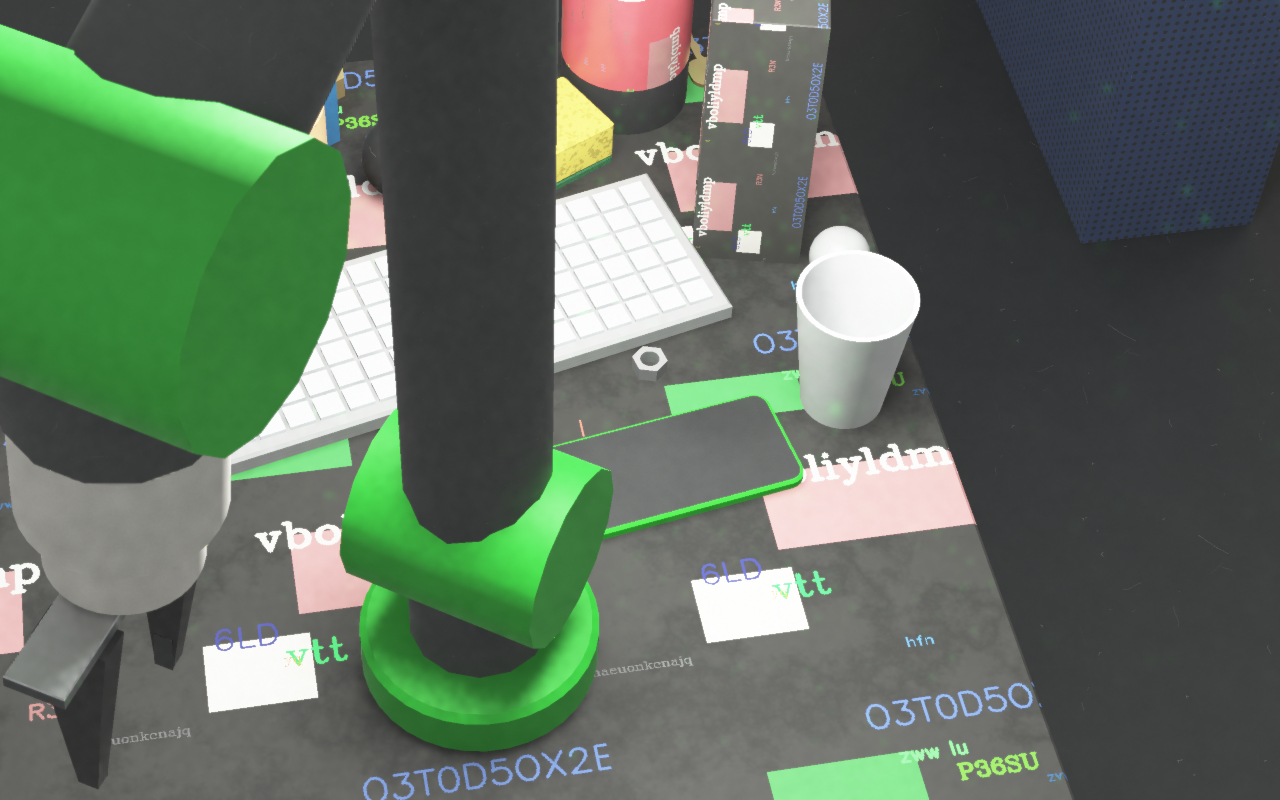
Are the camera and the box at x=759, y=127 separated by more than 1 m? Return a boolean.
true
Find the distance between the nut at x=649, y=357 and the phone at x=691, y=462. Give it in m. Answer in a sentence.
Taking depth into account, the nut at x=649, y=357 and the phone at x=691, y=462 are 0.1 m apart.
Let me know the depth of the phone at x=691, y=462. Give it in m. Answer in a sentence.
Seen from the camera, the phone at x=691, y=462 lies at a depth of 1.4 m.
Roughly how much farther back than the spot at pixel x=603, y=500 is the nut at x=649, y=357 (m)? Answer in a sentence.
Along the depth axis, the nut at x=649, y=357 lies beyond the spot at pixel x=603, y=500 by 0.2 m.
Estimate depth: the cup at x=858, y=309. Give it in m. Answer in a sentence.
Measured from the camera, the cup at x=858, y=309 is 1.5 m away.
